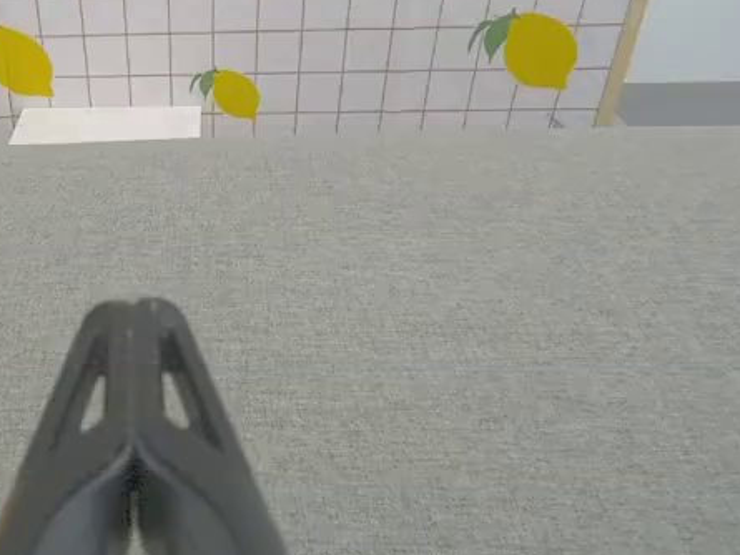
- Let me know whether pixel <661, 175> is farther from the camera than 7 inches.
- Yep.
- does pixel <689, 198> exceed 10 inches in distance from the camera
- Yep.
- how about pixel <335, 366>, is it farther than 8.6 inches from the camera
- Yep.
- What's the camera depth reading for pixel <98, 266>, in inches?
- I'd say 13 inches.
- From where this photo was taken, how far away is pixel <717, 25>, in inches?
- 48 inches from the camera.
